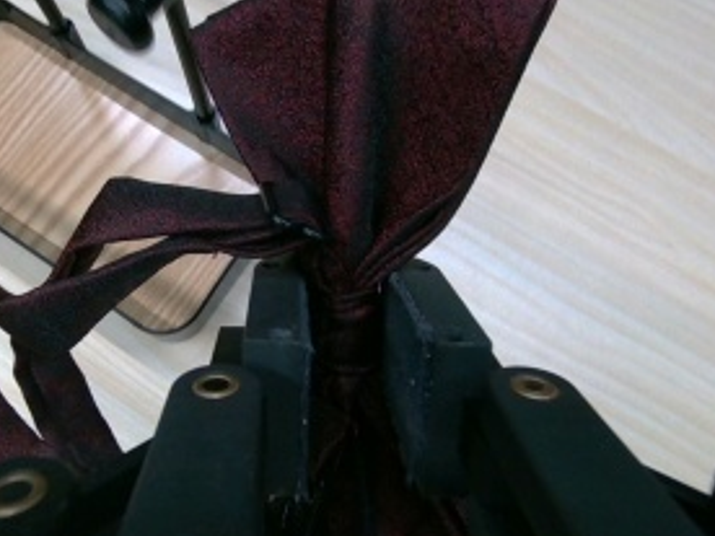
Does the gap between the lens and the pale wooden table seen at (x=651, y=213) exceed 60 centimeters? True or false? False
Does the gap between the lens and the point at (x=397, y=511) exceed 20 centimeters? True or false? False
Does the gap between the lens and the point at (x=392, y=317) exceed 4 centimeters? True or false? True
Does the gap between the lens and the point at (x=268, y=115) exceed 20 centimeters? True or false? False
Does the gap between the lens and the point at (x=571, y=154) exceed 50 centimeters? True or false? False
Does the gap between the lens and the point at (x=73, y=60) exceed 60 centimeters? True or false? False
